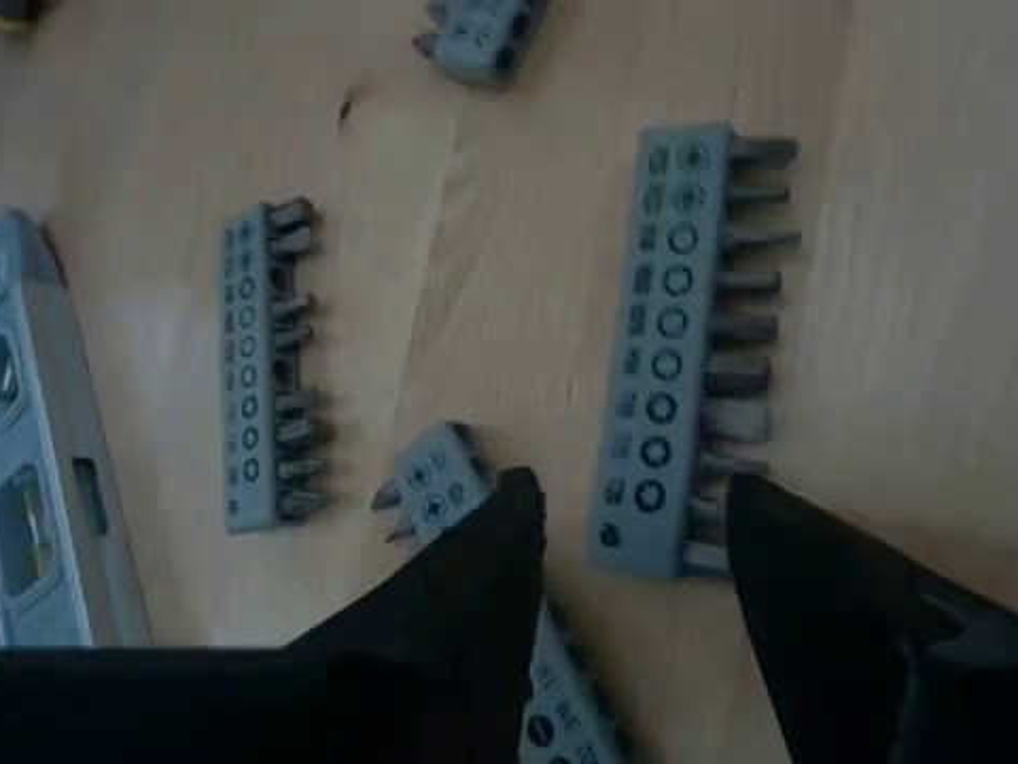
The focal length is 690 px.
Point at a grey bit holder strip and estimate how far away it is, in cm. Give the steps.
Pixel: (683, 389)
Edges: (666, 576), (727, 126)
Size in the image = √((727 − 666)² + (576 − 126)²) = 454 px
Actual size ≈ 8.3 cm
Distance from the camera = focal length × actual size ÷ size in the image = 690 × 8.3 ÷ 454 = 12.6 cm
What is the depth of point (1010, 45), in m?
0.117
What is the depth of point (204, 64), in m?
0.214
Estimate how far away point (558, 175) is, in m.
0.152
